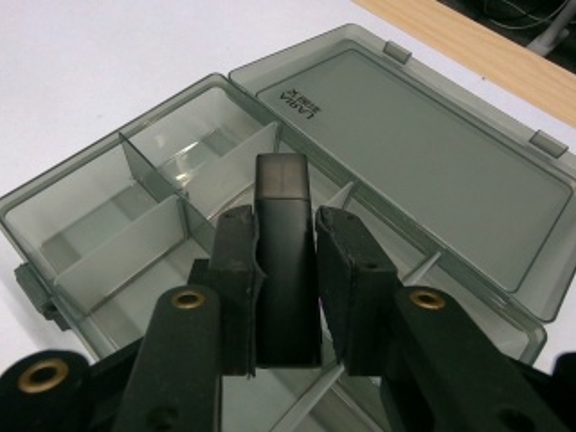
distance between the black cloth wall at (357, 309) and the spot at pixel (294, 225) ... Can't see any black cloth wall
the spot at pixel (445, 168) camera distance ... 246 millimeters
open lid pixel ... (431, 171)
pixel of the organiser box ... (98, 225)
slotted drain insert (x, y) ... No slotted drain insert in this image
